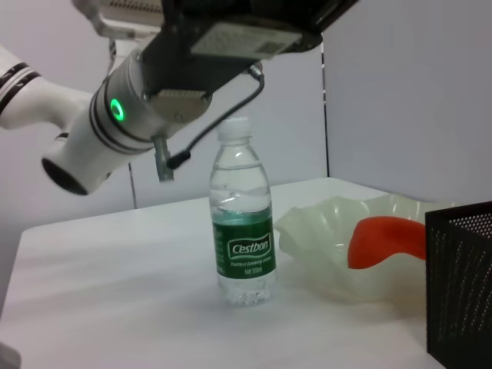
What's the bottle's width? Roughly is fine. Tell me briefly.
I'd estimate 6cm.

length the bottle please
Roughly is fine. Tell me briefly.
Around 18cm, longest side.

